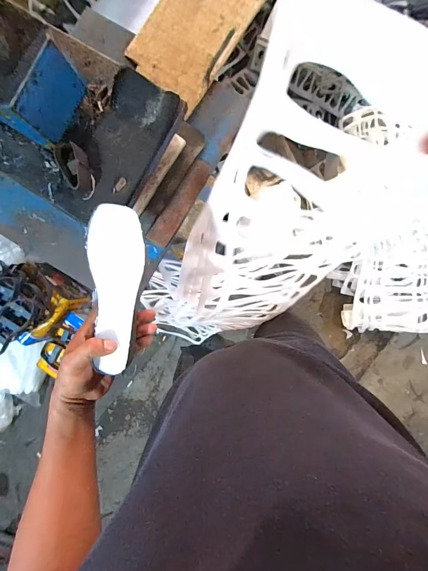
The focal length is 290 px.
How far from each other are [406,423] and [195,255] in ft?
4.108

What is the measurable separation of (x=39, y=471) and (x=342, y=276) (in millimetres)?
1199

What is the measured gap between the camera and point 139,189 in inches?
18.44

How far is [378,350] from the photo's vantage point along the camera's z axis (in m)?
1.247

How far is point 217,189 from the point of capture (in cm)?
45.8

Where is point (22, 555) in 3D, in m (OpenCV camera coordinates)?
(-0.214, 0.301, 0.321)

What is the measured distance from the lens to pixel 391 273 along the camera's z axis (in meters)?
1.208

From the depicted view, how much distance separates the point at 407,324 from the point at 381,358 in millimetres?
181

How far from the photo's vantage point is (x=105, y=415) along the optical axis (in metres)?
1.352

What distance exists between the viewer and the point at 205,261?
0.546 meters

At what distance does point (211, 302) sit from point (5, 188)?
0.488 meters

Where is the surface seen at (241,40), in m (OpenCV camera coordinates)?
(0.053, -0.481, 0.564)

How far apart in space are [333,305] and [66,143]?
115.9cm

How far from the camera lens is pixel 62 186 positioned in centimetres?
47.3

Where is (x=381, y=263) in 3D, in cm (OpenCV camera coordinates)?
(69.4, -9.0, 118.9)

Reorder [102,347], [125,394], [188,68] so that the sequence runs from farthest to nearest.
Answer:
[125,394], [188,68], [102,347]

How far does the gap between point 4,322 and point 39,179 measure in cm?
72.6

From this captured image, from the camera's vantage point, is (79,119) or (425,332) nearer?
(79,119)

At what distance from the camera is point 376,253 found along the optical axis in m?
1.177

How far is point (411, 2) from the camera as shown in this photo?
1.049 metres

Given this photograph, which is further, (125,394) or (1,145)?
(125,394)

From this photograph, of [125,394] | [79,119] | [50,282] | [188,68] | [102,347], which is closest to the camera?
[102,347]

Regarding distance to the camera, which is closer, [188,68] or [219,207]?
[219,207]
